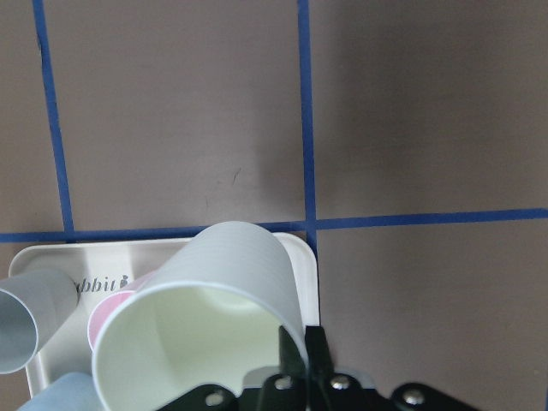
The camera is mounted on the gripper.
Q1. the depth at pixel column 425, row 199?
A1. About 37.3cm from the camera.

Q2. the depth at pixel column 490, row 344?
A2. About 39.6cm from the camera.

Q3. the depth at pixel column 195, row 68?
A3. About 36.1cm from the camera.

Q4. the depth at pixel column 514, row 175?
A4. About 36.6cm from the camera.

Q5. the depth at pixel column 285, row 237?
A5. About 37.8cm from the camera.

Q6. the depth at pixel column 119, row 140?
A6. About 37.6cm from the camera.

